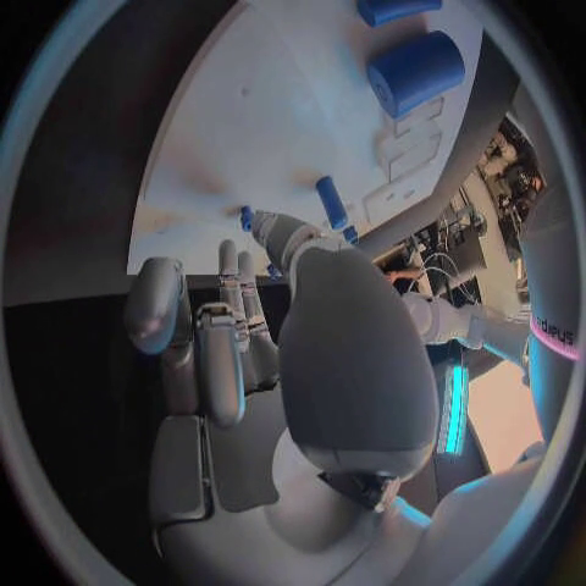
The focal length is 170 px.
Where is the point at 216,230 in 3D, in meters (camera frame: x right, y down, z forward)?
(-0.072, -0.050, 0.151)

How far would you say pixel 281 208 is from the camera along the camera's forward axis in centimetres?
16.1

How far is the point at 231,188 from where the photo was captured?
0.116m

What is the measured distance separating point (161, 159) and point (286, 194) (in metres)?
0.109

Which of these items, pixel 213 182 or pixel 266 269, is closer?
pixel 213 182

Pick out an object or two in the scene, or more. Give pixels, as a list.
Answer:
- thick blue cylinder (414, 72)

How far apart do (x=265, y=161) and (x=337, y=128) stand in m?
0.060

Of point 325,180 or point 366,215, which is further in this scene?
point 366,215

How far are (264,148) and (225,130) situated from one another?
1.21 inches

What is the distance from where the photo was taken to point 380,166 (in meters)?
0.149

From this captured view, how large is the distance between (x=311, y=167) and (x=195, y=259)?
0.509 feet

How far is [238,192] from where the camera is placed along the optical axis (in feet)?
0.401

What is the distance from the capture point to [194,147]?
0.075 m

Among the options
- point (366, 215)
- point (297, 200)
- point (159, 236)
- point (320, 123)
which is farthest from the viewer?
point (366, 215)

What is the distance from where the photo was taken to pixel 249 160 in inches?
4.00

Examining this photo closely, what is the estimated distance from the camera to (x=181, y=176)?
3.43 inches

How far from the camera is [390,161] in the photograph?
123mm

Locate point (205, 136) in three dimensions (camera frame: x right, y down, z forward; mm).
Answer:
(-49, -74, 73)
